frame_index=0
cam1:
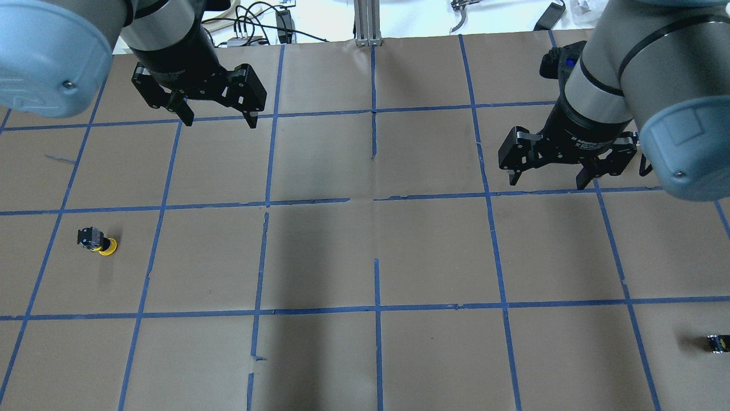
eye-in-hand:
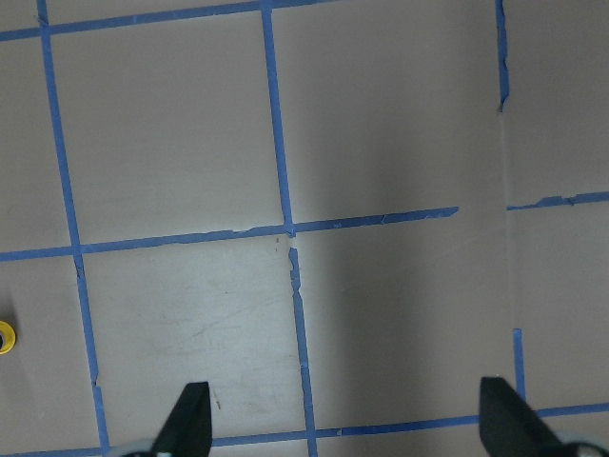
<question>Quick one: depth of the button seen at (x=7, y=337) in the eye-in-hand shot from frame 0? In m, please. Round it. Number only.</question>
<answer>0.50</answer>
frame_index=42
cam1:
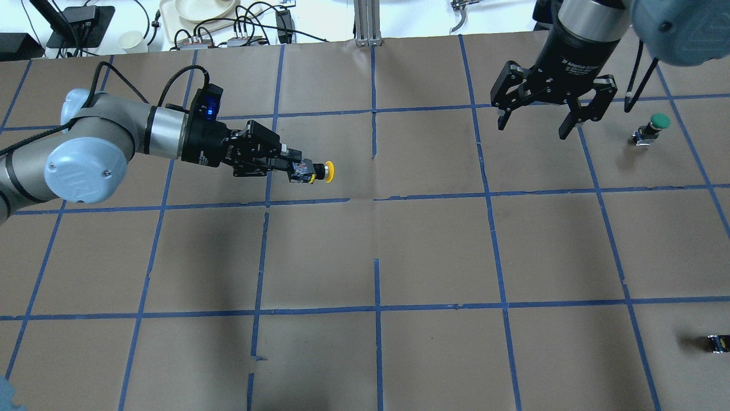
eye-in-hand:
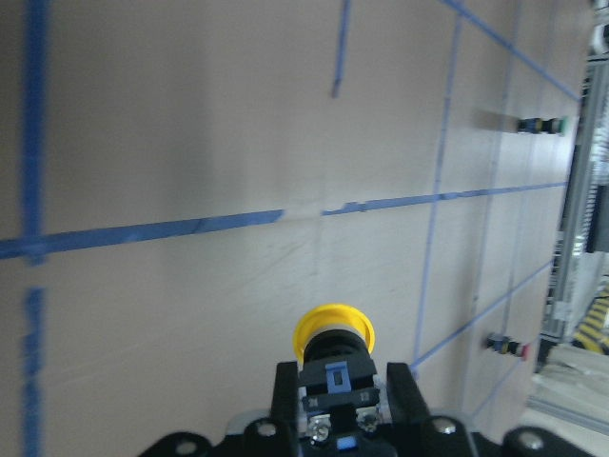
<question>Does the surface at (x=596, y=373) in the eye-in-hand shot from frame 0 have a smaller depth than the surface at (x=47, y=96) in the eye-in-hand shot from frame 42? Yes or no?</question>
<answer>no</answer>
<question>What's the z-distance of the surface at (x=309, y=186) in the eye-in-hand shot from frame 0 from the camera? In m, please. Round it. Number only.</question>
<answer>0.49</answer>
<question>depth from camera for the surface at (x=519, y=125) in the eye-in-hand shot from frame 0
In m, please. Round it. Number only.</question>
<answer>0.47</answer>
